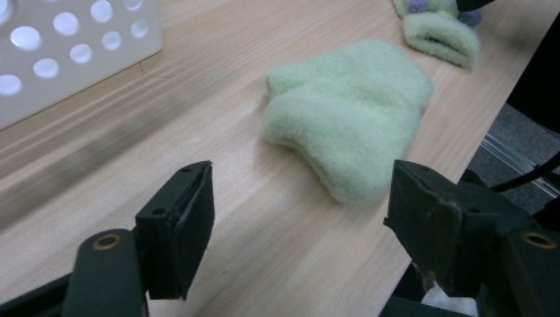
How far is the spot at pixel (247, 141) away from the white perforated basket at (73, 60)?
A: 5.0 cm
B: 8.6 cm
B: 8.6 cm
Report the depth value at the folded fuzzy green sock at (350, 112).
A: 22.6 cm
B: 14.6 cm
B: 14.6 cm
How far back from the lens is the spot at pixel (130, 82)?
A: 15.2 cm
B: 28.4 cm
A: 15.2 cm
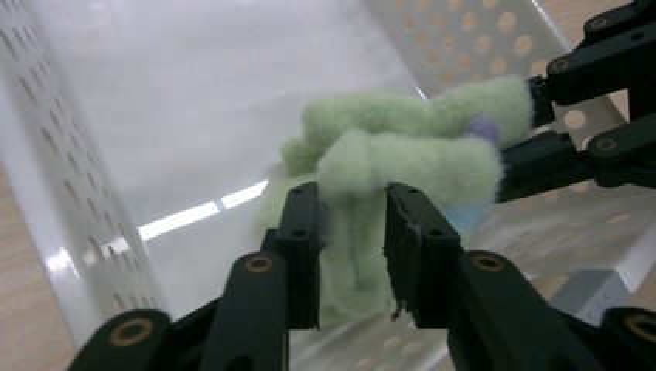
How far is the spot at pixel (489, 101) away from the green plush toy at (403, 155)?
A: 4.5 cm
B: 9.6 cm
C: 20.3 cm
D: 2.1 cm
A: 4.5 cm
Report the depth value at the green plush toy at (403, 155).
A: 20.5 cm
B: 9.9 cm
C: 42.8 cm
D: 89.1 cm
B: 9.9 cm
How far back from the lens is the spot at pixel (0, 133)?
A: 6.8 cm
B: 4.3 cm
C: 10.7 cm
A: 6.8 cm
